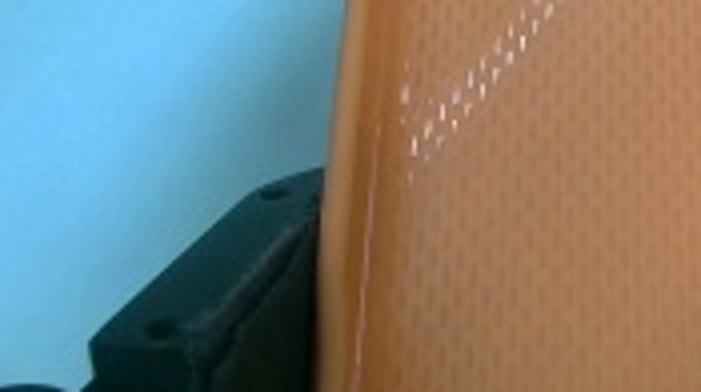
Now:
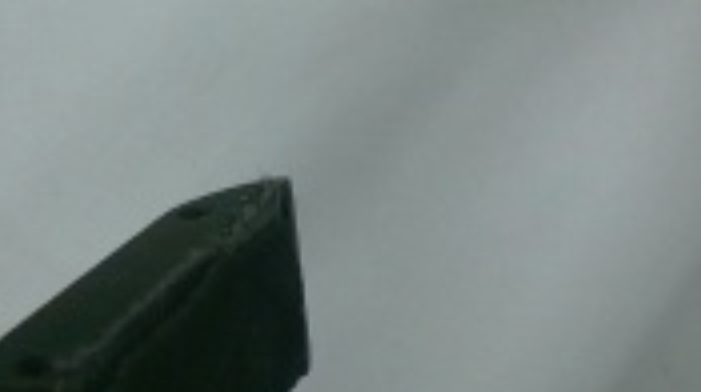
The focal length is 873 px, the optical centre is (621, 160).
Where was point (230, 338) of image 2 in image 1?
on the gripper
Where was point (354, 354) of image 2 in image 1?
hidden
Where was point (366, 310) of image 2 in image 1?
hidden
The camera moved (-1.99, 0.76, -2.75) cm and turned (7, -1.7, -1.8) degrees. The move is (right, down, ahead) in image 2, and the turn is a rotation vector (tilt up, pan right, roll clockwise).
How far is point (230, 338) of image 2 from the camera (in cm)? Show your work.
In image 1: it moves with the camera, so can't triangulate
Estimated depth ≈ 7.6 cm
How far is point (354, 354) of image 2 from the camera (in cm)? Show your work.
In image 1: hidden, so can't triangulate
Estimated depth ≈ 18.4 cm
